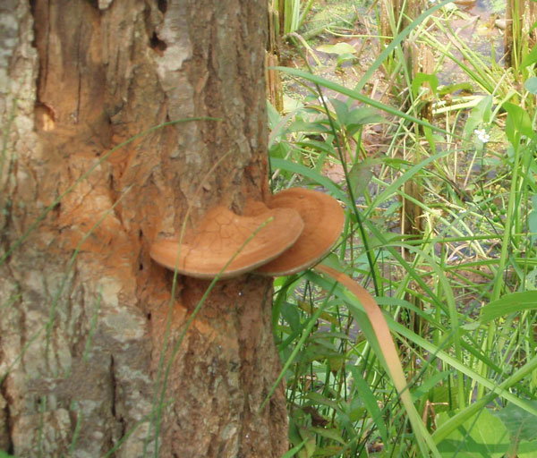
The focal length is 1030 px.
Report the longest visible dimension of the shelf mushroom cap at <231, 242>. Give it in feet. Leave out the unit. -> 0.5
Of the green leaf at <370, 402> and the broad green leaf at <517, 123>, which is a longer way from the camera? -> broad green leaf
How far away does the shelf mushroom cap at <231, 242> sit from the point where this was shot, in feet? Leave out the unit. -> 3.5
